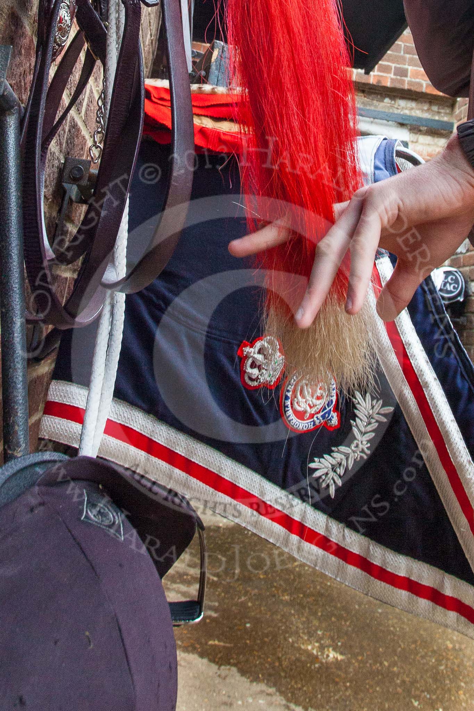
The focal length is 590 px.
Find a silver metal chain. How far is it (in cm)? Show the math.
Pixel: (99, 128)
Edges: (94, 164), (104, 79)
Size in the image = sqrt((104 - 94)^2 + (164 - 79)^2) = 86 px
True size ≈ 9.0 cm
Distance = focal length * true size / size in the image = 590 * 9.0 / 86 = 61.7 cm
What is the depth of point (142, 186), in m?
0.838
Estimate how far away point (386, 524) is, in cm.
84.5
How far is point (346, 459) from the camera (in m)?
0.848
